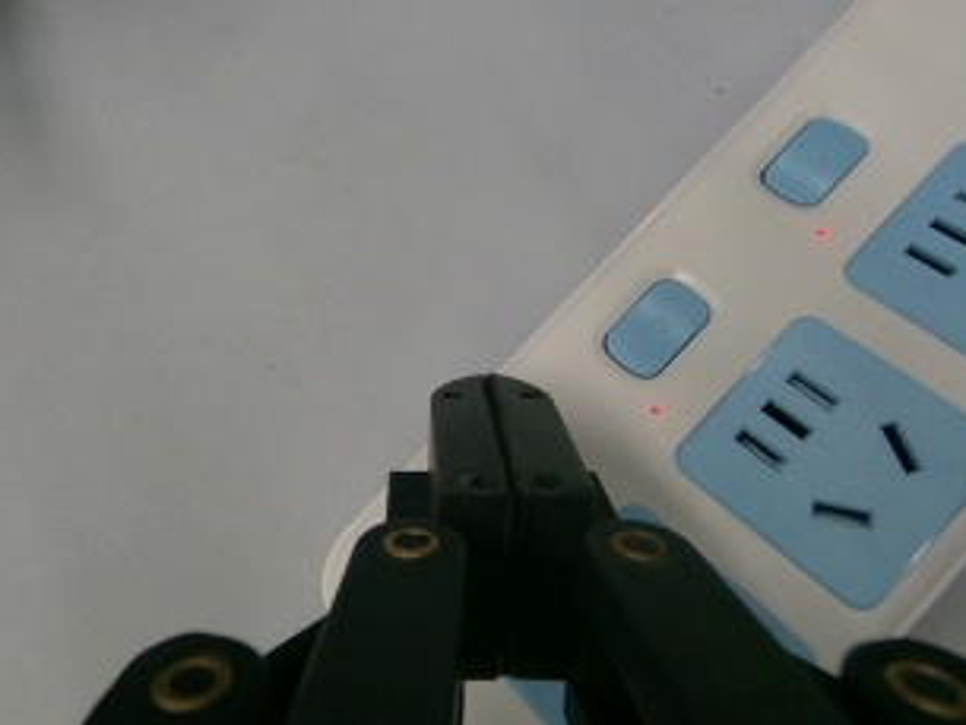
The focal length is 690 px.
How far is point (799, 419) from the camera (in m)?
0.106
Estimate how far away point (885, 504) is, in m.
0.099
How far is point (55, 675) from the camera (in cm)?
15.3
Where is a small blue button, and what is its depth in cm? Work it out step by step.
Location: (821, 150)
Endpoints: (790, 140), (837, 182)
Span in the image = sqrt((837 - 790)^2 + (182 - 140)^2) = 63 px
Actual span: about 1.1 cm
Depth = focal length * actual span / span in the image = 690 * 1.1 / 63 = 12.0 cm
